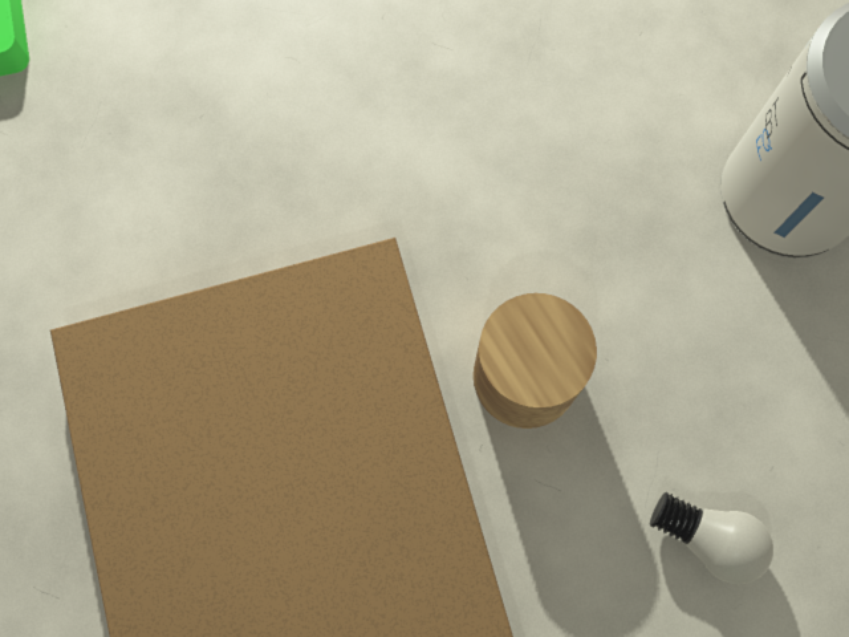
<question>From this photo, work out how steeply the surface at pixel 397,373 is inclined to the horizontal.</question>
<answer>0 degrees.</answer>
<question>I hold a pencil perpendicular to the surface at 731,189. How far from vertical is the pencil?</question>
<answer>90 degrees.</answer>
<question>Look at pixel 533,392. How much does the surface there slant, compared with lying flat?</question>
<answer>0 degrees.</answer>
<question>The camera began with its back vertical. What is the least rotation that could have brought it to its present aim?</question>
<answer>75 degrees.</answer>
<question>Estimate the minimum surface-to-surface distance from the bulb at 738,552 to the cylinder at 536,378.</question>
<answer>0.054 meters.</answer>
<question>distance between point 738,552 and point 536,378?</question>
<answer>0.109 meters.</answer>
